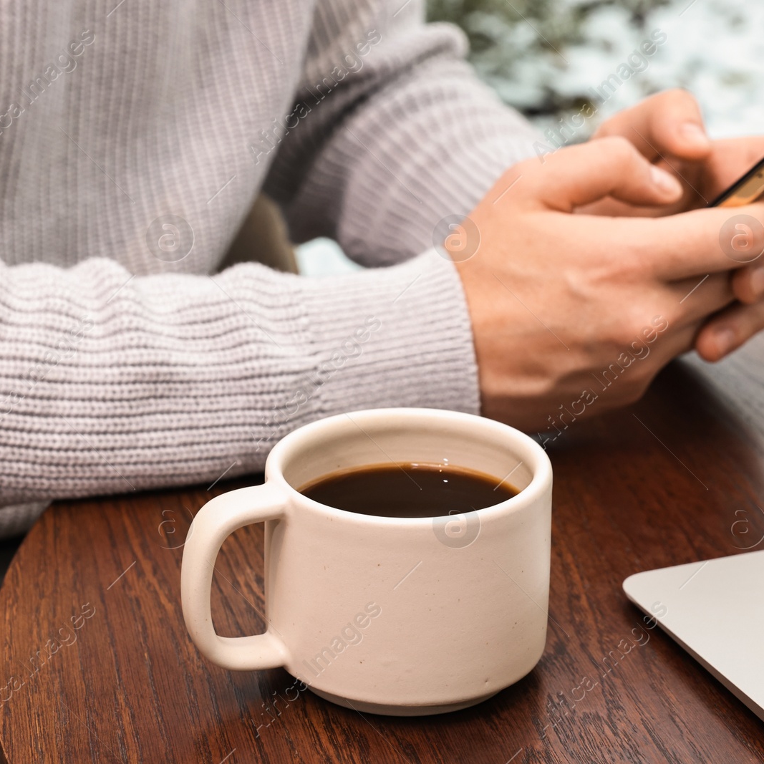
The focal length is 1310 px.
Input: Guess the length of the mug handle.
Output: approx. 5.4 centimetres
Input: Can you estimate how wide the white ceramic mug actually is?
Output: approx. 9.5 centimetres
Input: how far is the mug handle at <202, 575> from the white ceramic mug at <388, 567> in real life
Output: approx. 5.8 centimetres
